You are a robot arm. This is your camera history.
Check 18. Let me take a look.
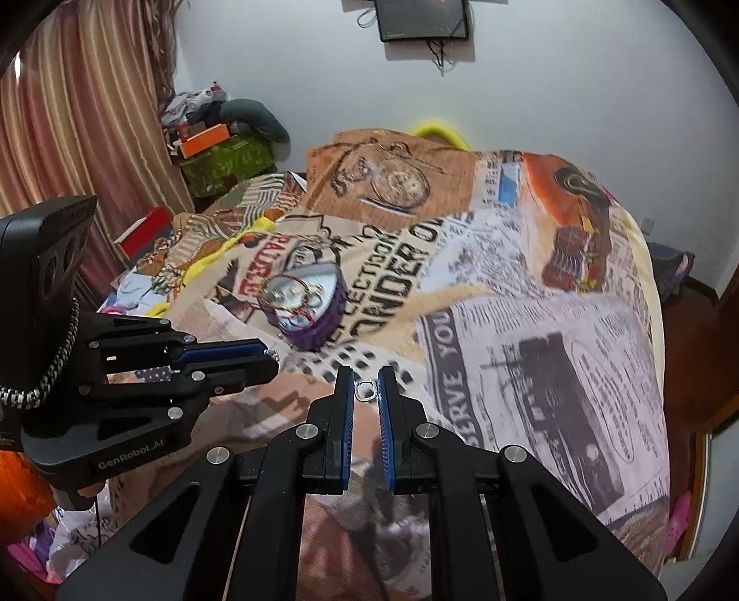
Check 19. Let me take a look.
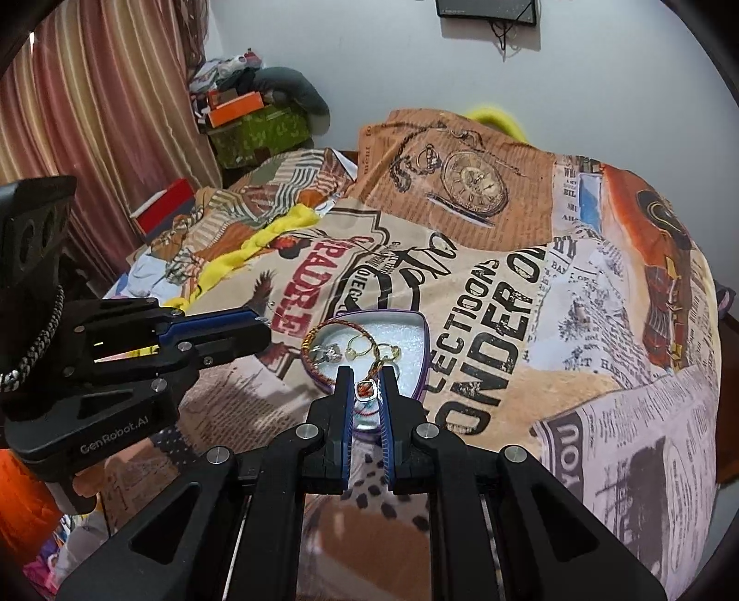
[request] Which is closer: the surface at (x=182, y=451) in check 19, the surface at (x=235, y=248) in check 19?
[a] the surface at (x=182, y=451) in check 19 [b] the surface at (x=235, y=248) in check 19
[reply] a
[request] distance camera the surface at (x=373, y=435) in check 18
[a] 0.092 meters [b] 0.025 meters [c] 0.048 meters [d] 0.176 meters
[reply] d
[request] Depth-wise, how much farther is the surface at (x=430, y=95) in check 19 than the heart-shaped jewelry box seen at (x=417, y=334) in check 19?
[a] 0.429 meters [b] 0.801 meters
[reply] b
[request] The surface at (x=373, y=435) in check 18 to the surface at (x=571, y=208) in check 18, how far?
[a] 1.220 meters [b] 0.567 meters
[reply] b
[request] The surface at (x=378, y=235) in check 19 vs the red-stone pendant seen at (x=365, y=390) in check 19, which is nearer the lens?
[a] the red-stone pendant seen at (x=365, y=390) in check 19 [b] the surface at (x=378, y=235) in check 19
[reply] a
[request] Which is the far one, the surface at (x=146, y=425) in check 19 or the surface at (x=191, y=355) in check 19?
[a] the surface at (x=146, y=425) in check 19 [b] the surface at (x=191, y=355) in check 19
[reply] b
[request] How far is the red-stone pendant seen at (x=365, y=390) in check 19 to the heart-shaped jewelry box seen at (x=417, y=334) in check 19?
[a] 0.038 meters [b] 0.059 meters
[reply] b
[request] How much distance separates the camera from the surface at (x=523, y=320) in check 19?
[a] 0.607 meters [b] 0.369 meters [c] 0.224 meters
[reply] c
